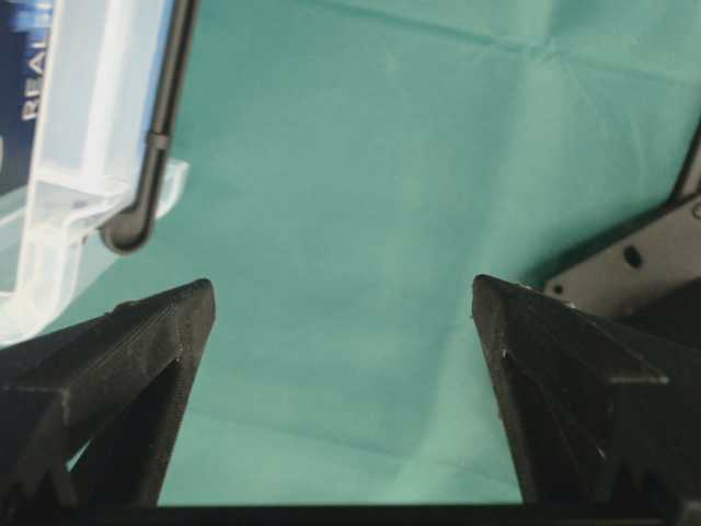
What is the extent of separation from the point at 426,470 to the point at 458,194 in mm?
171

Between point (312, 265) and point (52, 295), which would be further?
point (312, 265)

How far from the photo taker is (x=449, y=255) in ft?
1.28

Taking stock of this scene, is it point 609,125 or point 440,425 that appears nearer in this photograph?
point 609,125

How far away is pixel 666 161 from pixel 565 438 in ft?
0.95

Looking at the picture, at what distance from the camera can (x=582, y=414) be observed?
0.10 m

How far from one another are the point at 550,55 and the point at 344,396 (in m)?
0.22

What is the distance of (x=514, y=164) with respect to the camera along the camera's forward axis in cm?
37.3

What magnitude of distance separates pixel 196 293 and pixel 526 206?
0.885ft

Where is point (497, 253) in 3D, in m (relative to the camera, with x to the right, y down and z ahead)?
(0.083, -0.010, 0.388)

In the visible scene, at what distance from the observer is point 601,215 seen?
1.240 feet

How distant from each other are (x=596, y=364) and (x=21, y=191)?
0.904ft

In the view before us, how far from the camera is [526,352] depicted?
0.12 m

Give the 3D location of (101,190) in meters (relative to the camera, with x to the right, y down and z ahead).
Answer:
(-0.074, -0.025, 0.216)

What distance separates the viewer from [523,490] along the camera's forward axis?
12.7 centimetres

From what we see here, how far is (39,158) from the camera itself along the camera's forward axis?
0.689 ft

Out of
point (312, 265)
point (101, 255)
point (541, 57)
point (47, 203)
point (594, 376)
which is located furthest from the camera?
point (312, 265)

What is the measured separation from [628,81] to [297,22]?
16.8 centimetres

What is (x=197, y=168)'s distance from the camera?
38.2cm

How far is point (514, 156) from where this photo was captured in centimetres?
37.1

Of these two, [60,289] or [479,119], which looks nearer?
[60,289]

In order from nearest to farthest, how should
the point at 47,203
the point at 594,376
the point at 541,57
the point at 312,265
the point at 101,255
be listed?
the point at 594,376
the point at 47,203
the point at 101,255
the point at 541,57
the point at 312,265

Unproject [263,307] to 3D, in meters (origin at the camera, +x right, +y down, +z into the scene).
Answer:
(-0.047, 0.020, 0.406)
